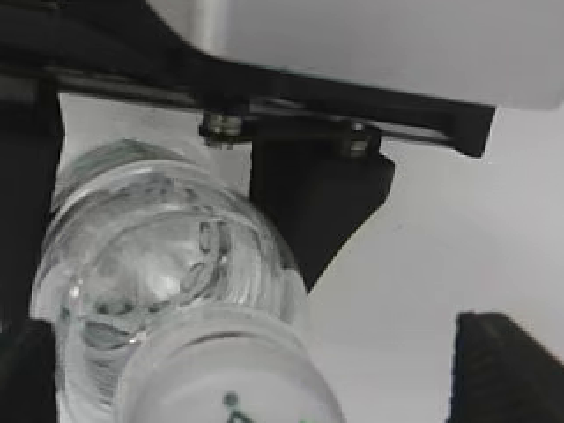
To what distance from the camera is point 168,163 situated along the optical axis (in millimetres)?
180

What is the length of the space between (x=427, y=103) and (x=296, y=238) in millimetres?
43

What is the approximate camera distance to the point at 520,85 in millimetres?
121

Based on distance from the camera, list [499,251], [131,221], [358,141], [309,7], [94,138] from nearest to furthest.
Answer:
[309,7], [131,221], [358,141], [94,138], [499,251]

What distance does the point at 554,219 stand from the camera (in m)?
0.308

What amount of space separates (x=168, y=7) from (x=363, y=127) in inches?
3.55

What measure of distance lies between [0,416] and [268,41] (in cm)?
5.4

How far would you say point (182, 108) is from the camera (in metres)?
0.188

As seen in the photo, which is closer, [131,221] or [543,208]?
[131,221]

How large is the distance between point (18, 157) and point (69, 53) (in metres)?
0.022

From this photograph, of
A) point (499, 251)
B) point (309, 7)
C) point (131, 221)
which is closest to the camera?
point (309, 7)

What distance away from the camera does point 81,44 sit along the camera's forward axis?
0.522 feet

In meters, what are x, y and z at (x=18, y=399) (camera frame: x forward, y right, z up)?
(0.100, -0.030, -0.022)

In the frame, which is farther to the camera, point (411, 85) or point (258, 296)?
point (258, 296)

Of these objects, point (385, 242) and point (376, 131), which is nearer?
point (376, 131)

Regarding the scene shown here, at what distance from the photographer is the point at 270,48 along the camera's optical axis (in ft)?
0.356

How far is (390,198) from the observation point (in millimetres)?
292

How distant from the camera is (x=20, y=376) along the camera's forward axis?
0.330 feet

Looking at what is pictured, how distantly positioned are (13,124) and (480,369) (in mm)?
100

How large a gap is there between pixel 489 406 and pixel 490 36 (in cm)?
4.8

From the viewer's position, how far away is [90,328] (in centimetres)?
14.8

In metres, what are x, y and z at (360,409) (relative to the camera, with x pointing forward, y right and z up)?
(0.300, 0.027, -0.069)

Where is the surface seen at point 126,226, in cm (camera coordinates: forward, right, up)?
(15.3, -2.8, -0.3)
